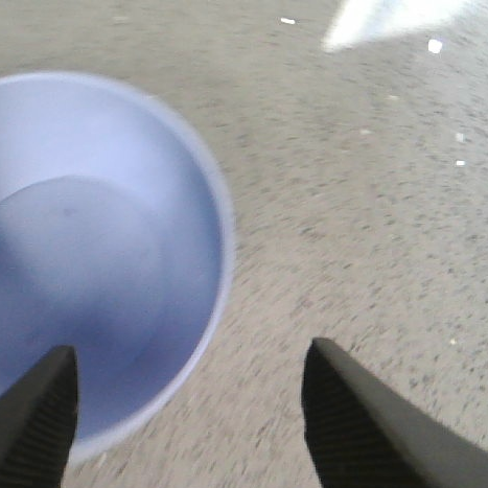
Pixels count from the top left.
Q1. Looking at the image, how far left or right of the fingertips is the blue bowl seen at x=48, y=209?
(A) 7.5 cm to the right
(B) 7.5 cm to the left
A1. B

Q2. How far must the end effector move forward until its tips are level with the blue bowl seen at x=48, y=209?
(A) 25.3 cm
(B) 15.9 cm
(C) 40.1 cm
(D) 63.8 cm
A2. B

